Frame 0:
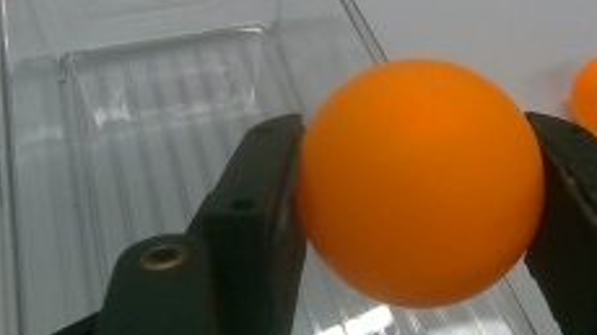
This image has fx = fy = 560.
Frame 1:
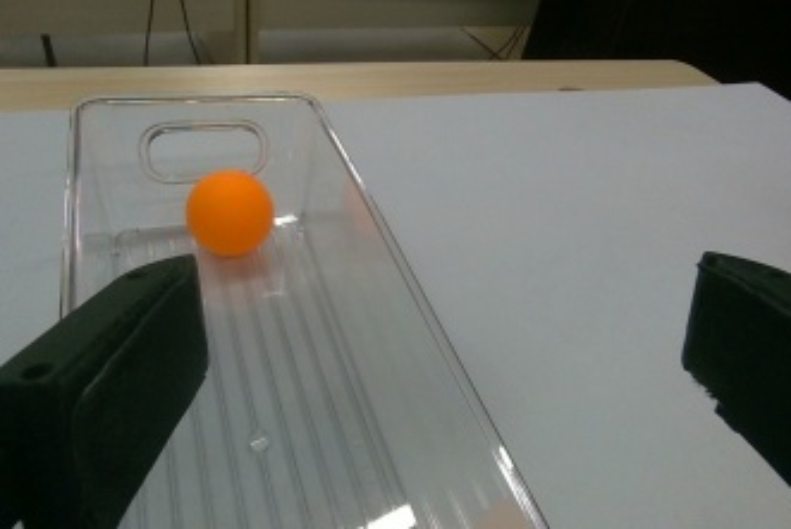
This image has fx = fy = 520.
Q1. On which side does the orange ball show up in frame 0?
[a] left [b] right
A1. [b]

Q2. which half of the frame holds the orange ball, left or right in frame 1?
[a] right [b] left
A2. [b]

